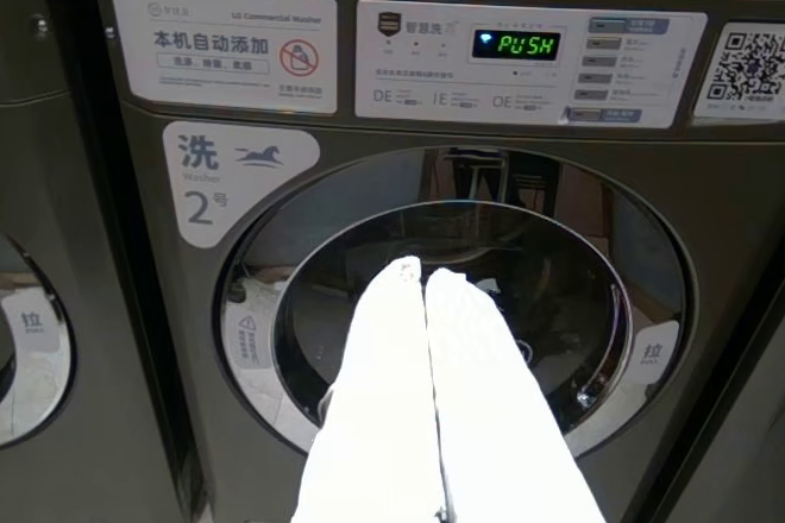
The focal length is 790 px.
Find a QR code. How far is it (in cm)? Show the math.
Pixel: (755, 58)
Opposite edges: (752, 101), (756, 32)
Size in pixels = sqrt((756 - 752)^2 + (101 - 32)^2) = 69 px
Physical size: about 5.8 cm
Distance from the camera = focal length * physical size / size in pixels = 790 * 5.8 / 69 = 66.4 cm
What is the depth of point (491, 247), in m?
0.82
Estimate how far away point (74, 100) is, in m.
0.75
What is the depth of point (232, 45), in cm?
65.4
